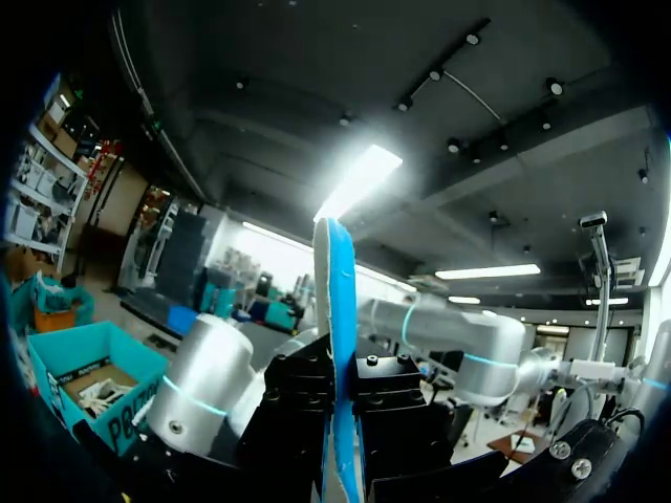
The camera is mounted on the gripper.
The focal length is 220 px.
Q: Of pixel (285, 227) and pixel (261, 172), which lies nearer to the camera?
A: Pixel (261, 172) sits closer.
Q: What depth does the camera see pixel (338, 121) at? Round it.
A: Depth: 2.0 m.
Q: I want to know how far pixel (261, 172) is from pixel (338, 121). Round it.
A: approx 1.8 m
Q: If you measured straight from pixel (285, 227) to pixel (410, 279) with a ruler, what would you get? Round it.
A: They're about 2.8 m apart.
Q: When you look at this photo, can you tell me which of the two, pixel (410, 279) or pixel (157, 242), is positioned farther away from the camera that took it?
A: The more distant is pixel (410, 279).
